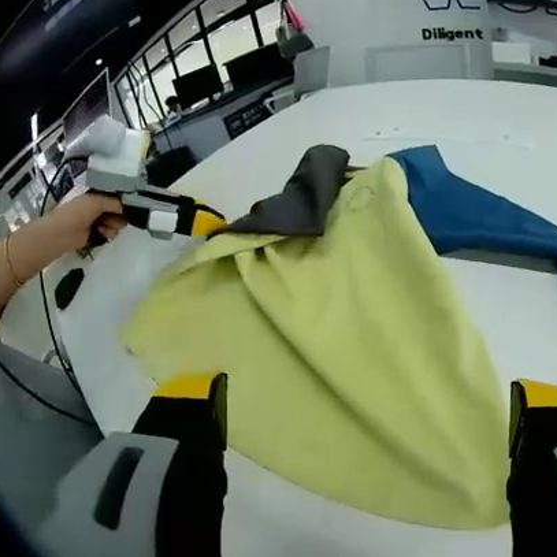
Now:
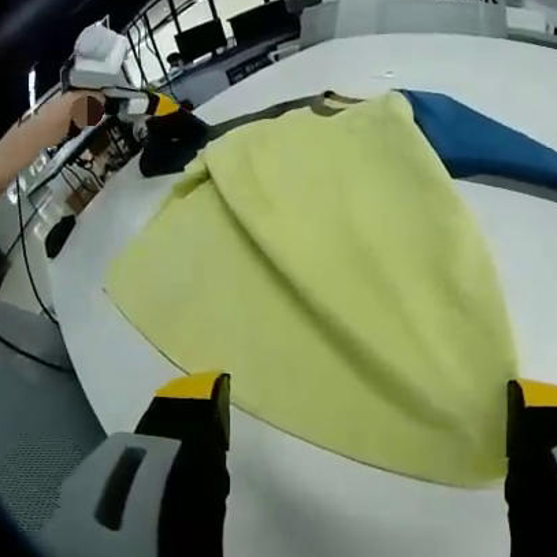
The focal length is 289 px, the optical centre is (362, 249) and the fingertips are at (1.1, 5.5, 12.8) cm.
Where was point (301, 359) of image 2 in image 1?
[308, 422]
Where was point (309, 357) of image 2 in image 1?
[316, 421]
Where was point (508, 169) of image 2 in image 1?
[488, 242]
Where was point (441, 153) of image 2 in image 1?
[429, 231]
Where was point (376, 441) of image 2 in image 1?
[377, 490]
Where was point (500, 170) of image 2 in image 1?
[481, 244]
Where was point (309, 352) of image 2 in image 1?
[316, 416]
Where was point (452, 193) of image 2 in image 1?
[439, 272]
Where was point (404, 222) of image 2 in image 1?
[397, 303]
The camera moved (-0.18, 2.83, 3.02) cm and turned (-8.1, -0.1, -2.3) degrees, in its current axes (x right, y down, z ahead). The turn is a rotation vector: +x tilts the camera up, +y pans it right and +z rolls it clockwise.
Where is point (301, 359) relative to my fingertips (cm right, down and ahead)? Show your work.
Same point in image 1: (308, 422)
Lens distortion: too large to triangulate
Depth by eye ≈ 13.6 cm
Right of the camera ≈ -3.1 cm
Down from the camera ≈ 5.5 cm
From the fingertips = (right, down, depth) − fingertips = (-3.1, 5.5, 13.6) − (1.1, 5.5, 12.8) = (-4.2, 0.0, 0.8) cm
Between the fingers? maybe
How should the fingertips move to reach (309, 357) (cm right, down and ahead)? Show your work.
Same point in image 1: (316, 421)
Lens distortion: too large to triangulate
Depth by eye ≈ 13.6 cm
Right of the camera ≈ -2.6 cm
Down from the camera ≈ 5.4 cm
From the fingertips = (right, down, depth) − fingertips = (-2.6, 5.4, 13.6) − (1.1, 5.5, 12.8) = (-3.7, -0.1, 0.8) cm
Between the fingers? maybe
